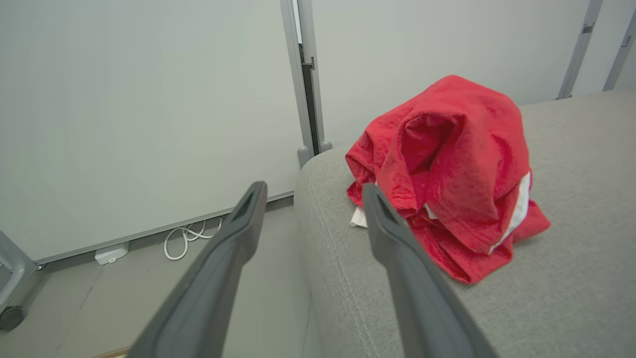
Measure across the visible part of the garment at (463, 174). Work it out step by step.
True size ≈ 20.6 cm
Endpoints: (383, 114), (539, 232)
Apparent size = sqrt((539 - 383)^2 + (232 - 114)^2) = 196 px
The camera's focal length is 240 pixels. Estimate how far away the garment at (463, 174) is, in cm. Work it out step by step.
Depth = focal length * true size / apparent size = 240 * 20.6 / 196 = 25.2 cm
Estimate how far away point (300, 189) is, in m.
0.486
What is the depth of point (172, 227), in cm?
82.2
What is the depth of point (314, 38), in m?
0.648
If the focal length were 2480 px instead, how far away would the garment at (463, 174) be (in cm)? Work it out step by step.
Depth = focal length * true size / apparent size = 2480 * 20.6 / 196 = 260.7 cm
